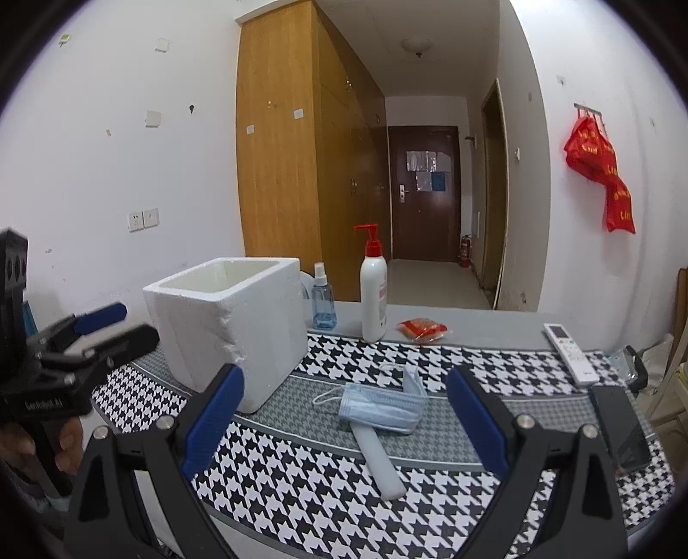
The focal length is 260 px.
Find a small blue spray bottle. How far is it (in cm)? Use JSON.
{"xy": [321, 293], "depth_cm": 49.2}
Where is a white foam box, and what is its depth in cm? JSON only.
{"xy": [220, 311], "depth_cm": 24.5}
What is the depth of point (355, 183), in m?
2.092
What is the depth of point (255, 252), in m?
1.719
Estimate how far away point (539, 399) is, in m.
0.266
